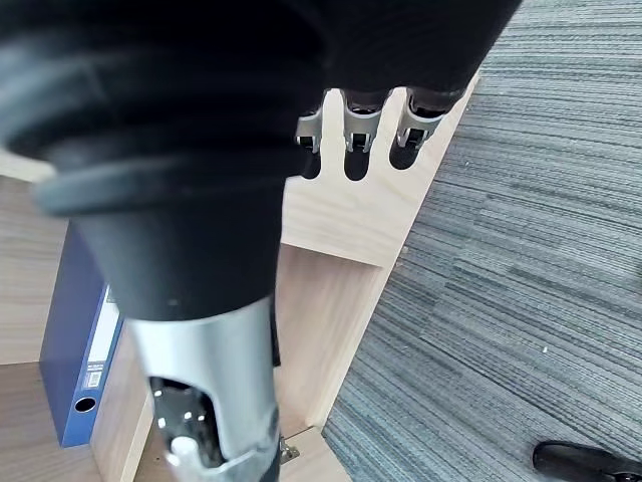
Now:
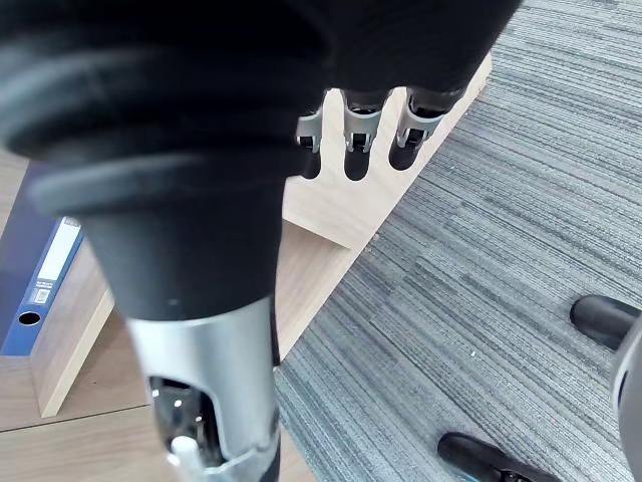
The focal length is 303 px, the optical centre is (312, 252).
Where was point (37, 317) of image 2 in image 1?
[92, 402]
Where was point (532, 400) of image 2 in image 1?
[626, 387]
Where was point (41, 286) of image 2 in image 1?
[92, 369]
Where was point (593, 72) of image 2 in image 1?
[587, 38]
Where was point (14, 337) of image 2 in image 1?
[72, 427]
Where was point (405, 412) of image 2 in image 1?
[486, 429]
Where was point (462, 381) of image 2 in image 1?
[541, 382]
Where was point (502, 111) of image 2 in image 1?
[503, 98]
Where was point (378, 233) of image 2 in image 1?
[406, 245]
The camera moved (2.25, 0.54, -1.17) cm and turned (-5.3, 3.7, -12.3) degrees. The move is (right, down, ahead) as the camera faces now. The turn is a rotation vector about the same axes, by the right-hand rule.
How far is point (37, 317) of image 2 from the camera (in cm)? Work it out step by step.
In image 1: (92, 402)
Lens distortion: small
Without the rotation = (92, 402) rotated by (5.3, -3.7, 12.3) degrees = (44, 323)
Parallax in x = 44 - 37 = 7 px, too small to triangulate
Depth by eye ≈ 45.5 cm
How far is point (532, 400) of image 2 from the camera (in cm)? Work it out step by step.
In image 1: (626, 387)
Lens distortion: too large to triangulate
Depth by eye ≈ 50.3 cm
